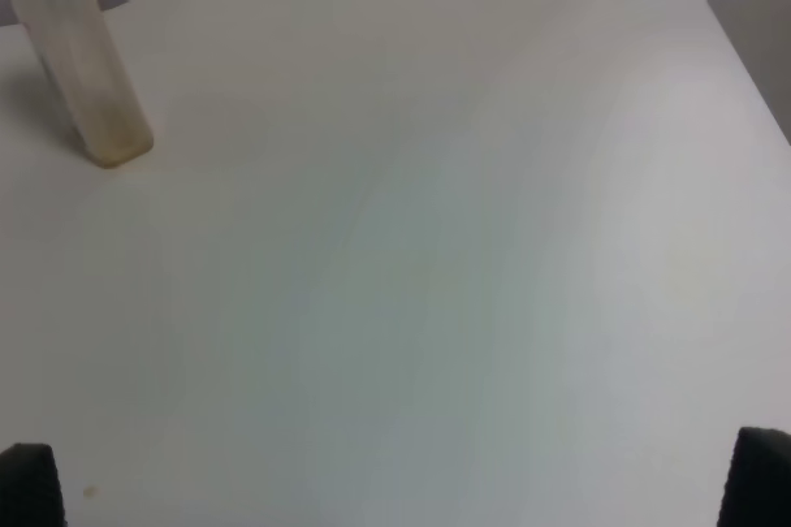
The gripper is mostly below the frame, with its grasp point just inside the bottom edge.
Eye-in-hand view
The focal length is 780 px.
measured fingertip distance to the bottle: 408 millimetres
